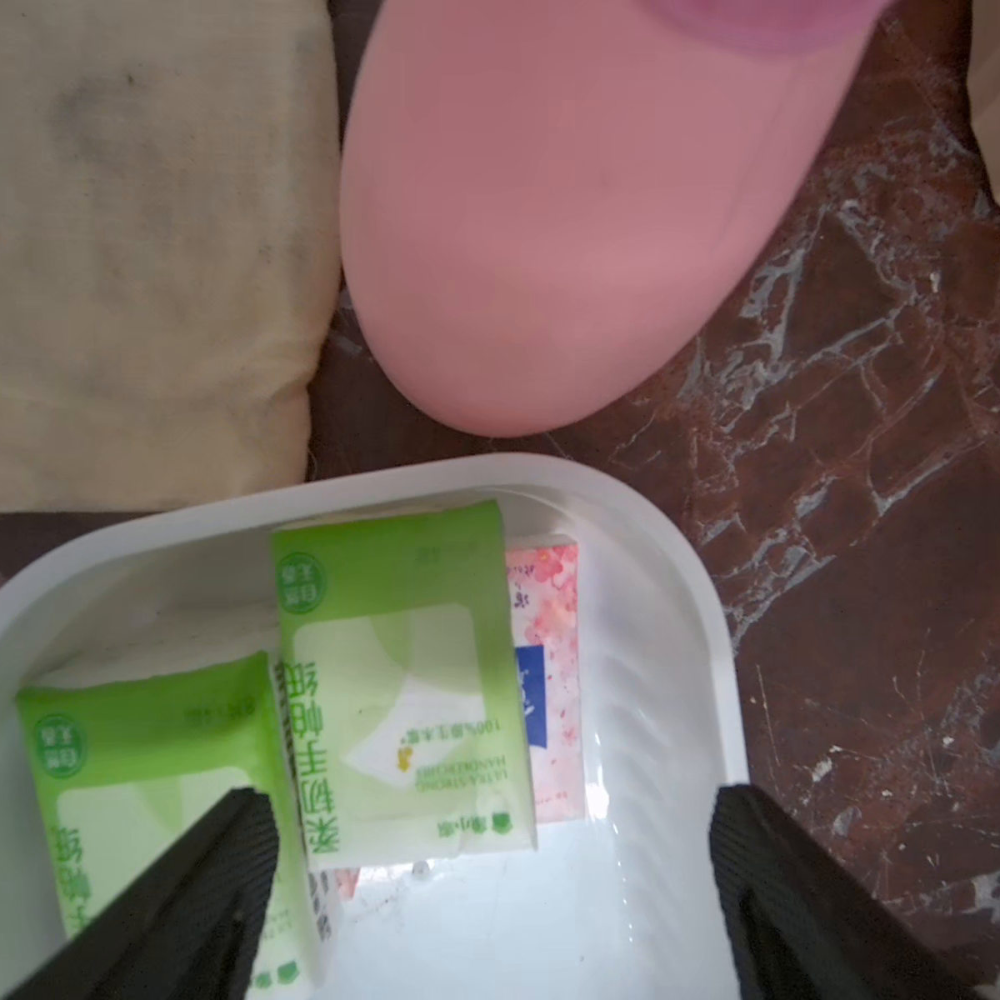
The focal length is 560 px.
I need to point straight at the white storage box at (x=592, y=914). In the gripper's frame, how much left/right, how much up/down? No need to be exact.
Right by 3 cm and down by 12 cm

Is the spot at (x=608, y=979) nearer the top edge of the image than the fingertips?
No

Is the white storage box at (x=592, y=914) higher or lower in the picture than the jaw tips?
Lower

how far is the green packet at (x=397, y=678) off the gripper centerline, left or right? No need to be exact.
Left by 2 cm

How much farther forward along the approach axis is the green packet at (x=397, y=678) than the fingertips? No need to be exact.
About 3 cm

